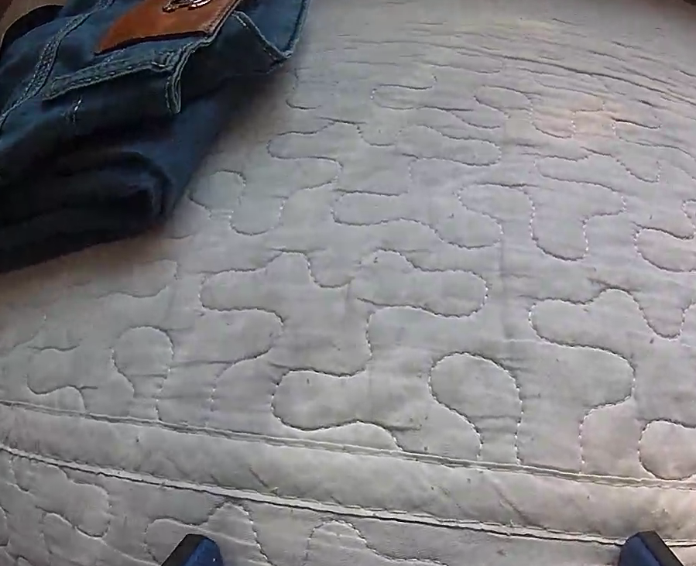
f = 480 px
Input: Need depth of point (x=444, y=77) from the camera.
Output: Point (x=444, y=77) sits about 7.8 inches away.
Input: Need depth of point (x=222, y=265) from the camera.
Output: Point (x=222, y=265) sits about 5.9 inches away.
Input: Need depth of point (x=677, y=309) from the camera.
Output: Point (x=677, y=309) sits about 4.7 inches away.
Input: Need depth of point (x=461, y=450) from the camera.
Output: Point (x=461, y=450) sits about 4.3 inches away.
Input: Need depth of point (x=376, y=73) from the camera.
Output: Point (x=376, y=73) sits about 8.0 inches away.
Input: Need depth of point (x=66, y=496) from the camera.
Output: Point (x=66, y=496) sits about 4.6 inches away.
